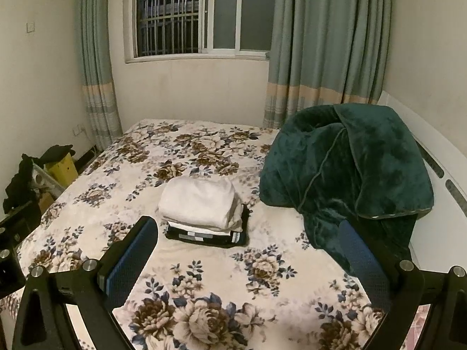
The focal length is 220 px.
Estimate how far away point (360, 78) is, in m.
1.456
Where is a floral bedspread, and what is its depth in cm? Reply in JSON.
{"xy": [271, 305], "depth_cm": 61.2}
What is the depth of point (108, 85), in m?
1.875
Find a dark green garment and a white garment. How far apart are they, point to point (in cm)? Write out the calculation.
Dark green garment: at (336, 163), depth ≈ 94.8 cm
White garment: at (204, 203), depth ≈ 76.4 cm
Gap in the image plane ≈ 58.1 cm
Depth gap = 94.8 - 76.4 = 18.4 cm
Distance = √(gap in the image plane² + depth gap²) = √(58.1² + 18.4²) = 60.9 cm
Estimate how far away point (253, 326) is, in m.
0.544
